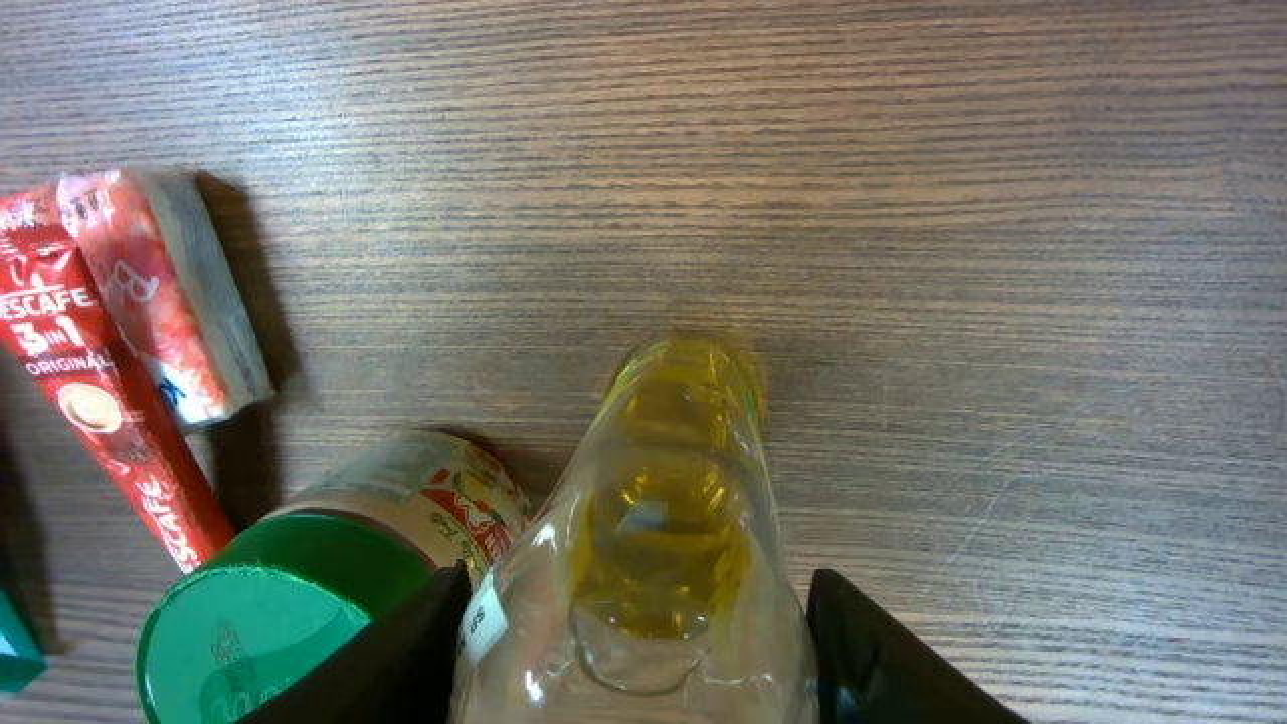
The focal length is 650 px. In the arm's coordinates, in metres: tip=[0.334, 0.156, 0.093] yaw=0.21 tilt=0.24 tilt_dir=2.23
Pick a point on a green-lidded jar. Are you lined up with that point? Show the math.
Green-lidded jar: pixel (324, 566)
Where the gripper would land: (675, 404)
Gap right in the picture ≈ -0.066 m
Gap up in the picture ≈ -0.014 m
Picture right, in the arm's axes = (cos(yaw), sin(yaw)) = (cos(0.21), sin(0.21)) = (0.978, 0.208)
Picture up, in the arm's axes = (-sin(yaw), cos(yaw)) = (-0.208, 0.978)
Move = gap right × picture right + gap up × picture up = -0.066 × (0.978, 0.208) + (-0.014) × (-0.208, 0.978) = (-0.062, -0.027) m
New position = tip + move = (0.334, 0.156) + (-0.062, -0.027) = (0.272, 0.129) m
Length of the move = √((-0.062)² + (-0.027)²) = 0.068 m
Lined up (within 0.02 m)? 0.068 ≥ 0.02, so no
